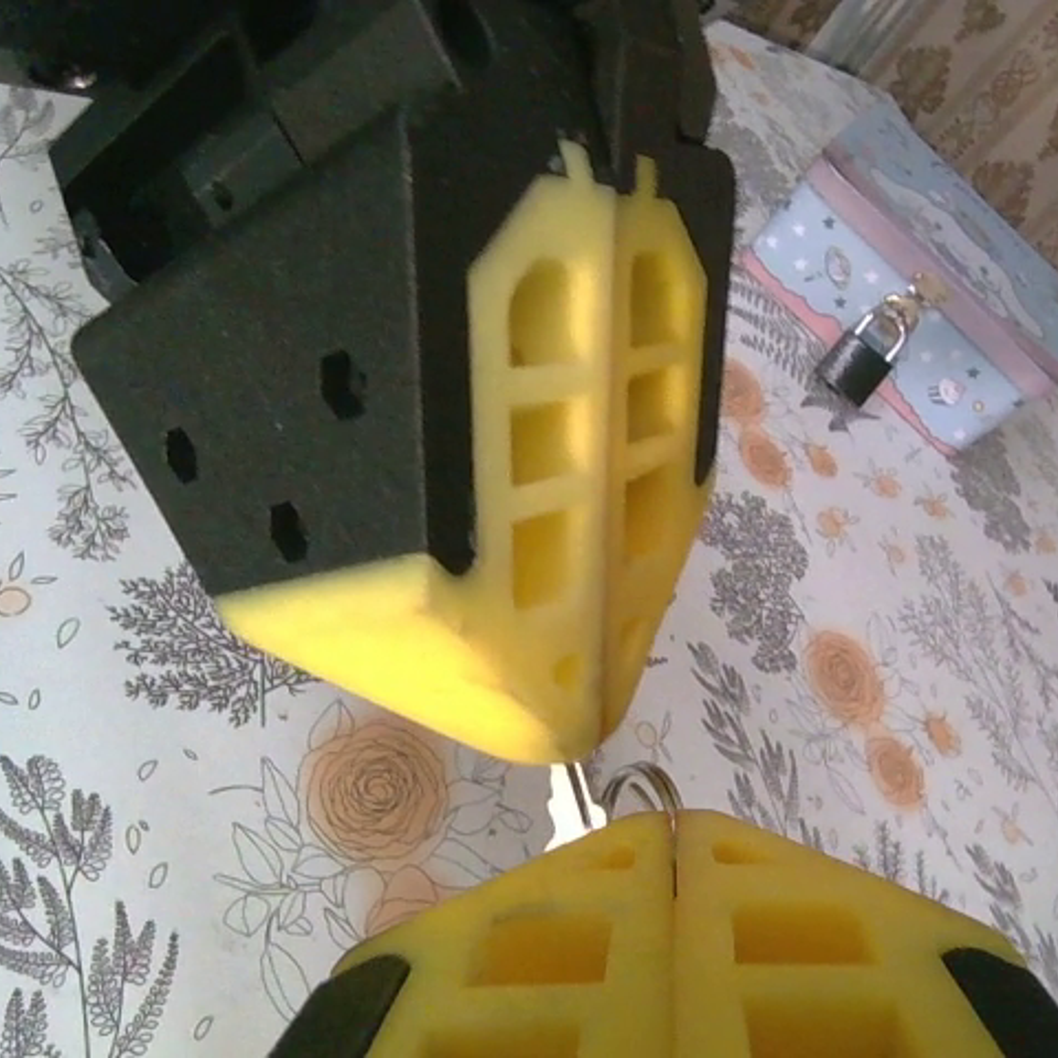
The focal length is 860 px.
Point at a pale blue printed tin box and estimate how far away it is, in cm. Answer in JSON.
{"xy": [882, 210], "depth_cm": 43.2}
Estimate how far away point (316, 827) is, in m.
0.219
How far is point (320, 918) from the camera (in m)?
0.210
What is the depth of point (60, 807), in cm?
19.3
